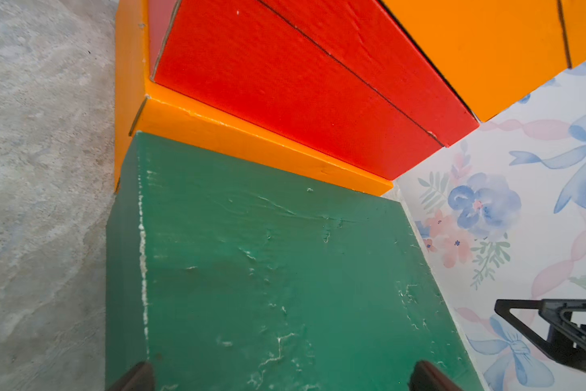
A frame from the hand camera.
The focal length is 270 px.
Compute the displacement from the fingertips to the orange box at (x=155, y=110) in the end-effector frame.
Measured from the fingertips in the gripper frame, the orange box at (x=155, y=110) lies 3.5 inches to the left, 2.6 inches up and 5.3 inches forward.
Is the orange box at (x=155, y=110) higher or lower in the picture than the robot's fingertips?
In the picture, the orange box at (x=155, y=110) appears higher than the robot's fingertips.
